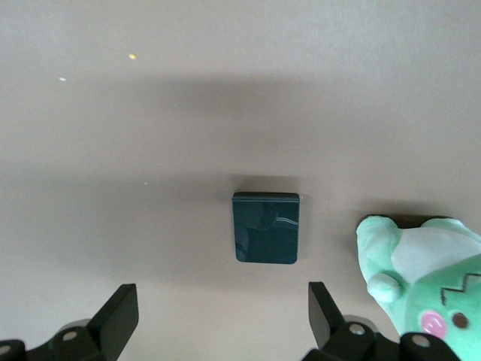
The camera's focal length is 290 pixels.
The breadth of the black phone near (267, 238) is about 2.8 inches.
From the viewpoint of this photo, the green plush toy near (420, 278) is 7.9 inches away.
